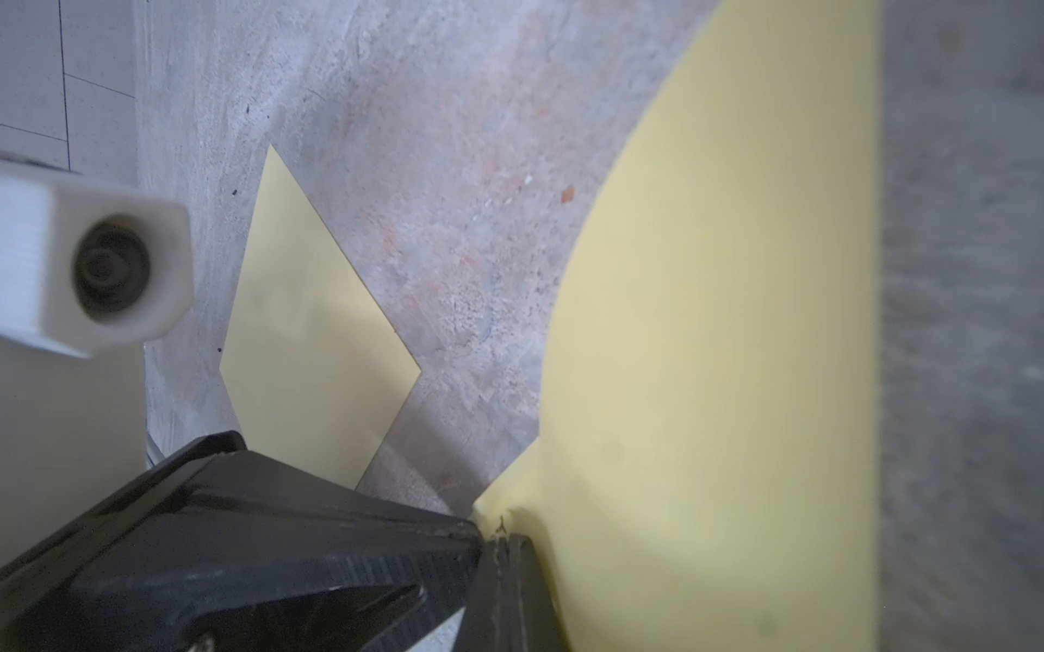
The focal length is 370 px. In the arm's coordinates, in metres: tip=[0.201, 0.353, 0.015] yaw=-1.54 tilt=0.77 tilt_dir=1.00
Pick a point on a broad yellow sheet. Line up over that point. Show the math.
Broad yellow sheet: at (321, 370)
Spot straight below the gripper: (519, 545)
Gap right in the picture ≈ -0.107 m
Gap up in the picture ≈ 0.035 m
Picture right, in the arm's axes = (cos(yaw), sin(yaw)) = (cos(-1.54), sin(-1.54)) = (0.031, -1.000)
Picture up, in the arm's axes = (-sin(yaw), cos(yaw)) = (1.000, 0.031)
Move = gap right × picture right + gap up × picture up = -0.107 × (0.031, -1.000) + 0.035 × (1.000, 0.031) = (0.032, 0.108) m
Goal = tip + move = (0.201, 0.353) + (0.032, 0.108) = (0.233, 0.461) m
Distance to move = √(0.032² + 0.108²) = 0.113 m
Already lined up (within 0.02 m)? 0.113 ≥ 0.02, so no
